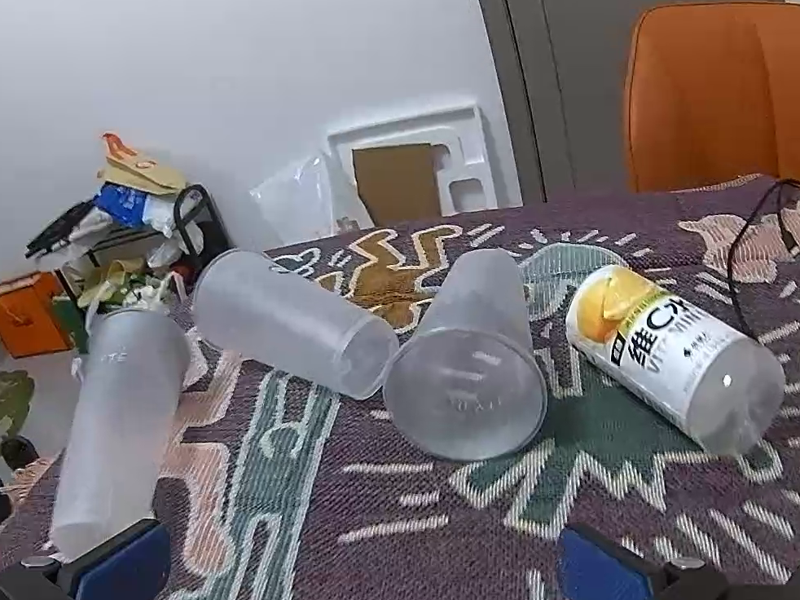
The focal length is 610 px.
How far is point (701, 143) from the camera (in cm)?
62.5
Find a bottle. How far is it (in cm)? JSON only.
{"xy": [718, 383], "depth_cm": 25.5}
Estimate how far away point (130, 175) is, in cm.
177.6
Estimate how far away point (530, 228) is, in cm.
51.6
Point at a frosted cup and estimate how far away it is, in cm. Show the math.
Location: (464, 383)
Edges: (387, 376), (531, 342)
Size in pixels = √((531 − 387)² + (376 − 342)²) = 148 px
Physical size ≈ 7.5 cm
Distance = focal length × physical size ÷ size in pixels = 610 × 7.5 ÷ 148 = 30.9 cm
